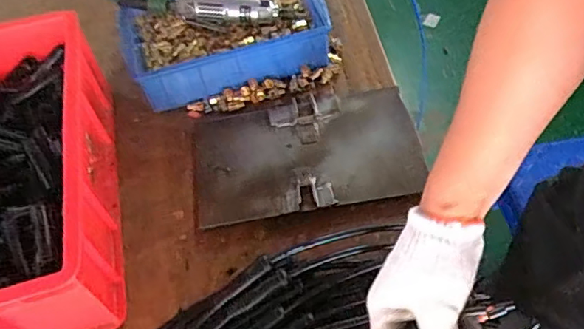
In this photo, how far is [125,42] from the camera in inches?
31.77

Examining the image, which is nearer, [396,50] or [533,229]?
[533,229]

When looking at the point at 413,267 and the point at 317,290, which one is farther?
the point at 317,290

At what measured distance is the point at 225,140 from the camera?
0.733 m

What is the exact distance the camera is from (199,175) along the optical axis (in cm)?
71.5

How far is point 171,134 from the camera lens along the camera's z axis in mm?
769

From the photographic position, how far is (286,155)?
0.708 metres

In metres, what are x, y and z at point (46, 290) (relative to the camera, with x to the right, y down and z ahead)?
(-0.221, 0.113, 0.501)

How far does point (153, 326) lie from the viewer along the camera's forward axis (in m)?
0.612

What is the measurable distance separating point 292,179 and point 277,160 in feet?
0.119

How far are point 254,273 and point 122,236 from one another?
0.200 metres

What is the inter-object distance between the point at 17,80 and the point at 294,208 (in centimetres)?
42.1

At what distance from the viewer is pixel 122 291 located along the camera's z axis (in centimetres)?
62.8

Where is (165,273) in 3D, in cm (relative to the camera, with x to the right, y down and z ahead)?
(-14.8, 12.8, 64.6)

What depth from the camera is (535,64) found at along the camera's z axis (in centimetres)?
39.0

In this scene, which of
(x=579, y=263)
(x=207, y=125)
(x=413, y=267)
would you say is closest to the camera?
(x=413, y=267)

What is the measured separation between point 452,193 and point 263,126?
1.214ft

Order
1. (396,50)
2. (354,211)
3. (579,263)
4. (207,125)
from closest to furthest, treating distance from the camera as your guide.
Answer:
(579,263)
(354,211)
(207,125)
(396,50)

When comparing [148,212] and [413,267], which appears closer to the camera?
[413,267]

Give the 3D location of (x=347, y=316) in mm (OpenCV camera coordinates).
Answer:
(57, 153, 545)

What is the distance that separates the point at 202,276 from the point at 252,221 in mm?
86

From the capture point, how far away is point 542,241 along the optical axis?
2.079 feet

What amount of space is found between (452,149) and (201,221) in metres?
0.363
